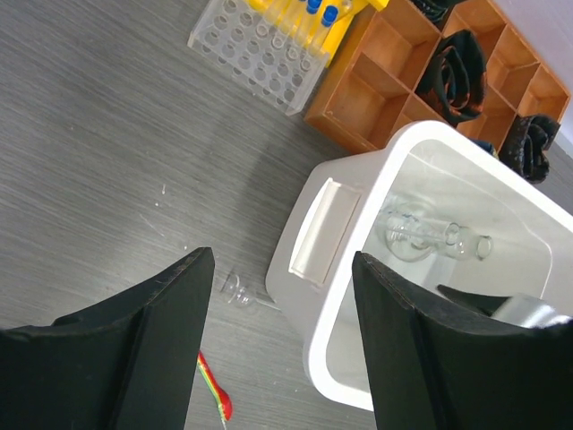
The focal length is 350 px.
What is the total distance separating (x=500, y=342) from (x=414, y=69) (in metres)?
0.46

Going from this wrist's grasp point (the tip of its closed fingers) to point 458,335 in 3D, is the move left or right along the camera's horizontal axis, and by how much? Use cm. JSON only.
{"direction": "right", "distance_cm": 3.2}

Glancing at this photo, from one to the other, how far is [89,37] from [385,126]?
329 mm

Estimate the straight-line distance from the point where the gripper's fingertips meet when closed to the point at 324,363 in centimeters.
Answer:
14.3

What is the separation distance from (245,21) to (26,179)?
0.26 metres

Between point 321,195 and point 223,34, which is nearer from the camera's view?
point 321,195

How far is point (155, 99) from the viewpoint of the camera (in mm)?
355

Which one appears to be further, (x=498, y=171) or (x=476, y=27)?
(x=476, y=27)

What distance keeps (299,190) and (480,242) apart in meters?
0.24

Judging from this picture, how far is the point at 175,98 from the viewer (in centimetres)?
36.2

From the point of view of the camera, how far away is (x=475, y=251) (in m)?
0.44

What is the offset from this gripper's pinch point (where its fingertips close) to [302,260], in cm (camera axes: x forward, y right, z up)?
(12.6, 1.4, -1.7)

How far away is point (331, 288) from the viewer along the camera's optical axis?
251 mm

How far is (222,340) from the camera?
0.41 m

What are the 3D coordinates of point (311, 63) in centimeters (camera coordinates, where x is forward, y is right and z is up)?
(38.2, 2.7, 16.8)

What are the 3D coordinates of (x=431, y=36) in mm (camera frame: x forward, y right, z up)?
(429, 178, 222)

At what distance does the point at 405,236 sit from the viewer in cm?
42.1

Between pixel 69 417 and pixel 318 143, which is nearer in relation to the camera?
pixel 69 417

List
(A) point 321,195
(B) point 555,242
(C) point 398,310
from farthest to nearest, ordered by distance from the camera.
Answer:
(B) point 555,242 → (A) point 321,195 → (C) point 398,310

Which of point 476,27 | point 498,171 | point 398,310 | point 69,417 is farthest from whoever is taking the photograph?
point 476,27

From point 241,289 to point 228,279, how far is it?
0.81 inches

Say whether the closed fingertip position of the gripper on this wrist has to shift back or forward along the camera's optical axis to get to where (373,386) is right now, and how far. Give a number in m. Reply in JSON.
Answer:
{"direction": "back", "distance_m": 0.034}

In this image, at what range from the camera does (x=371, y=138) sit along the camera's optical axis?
446 millimetres

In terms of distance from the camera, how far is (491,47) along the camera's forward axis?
0.47 m

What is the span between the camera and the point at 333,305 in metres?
0.25

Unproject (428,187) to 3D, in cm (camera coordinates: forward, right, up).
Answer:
(39.9, 16.2, 3.3)

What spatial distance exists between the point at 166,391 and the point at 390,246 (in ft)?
1.25
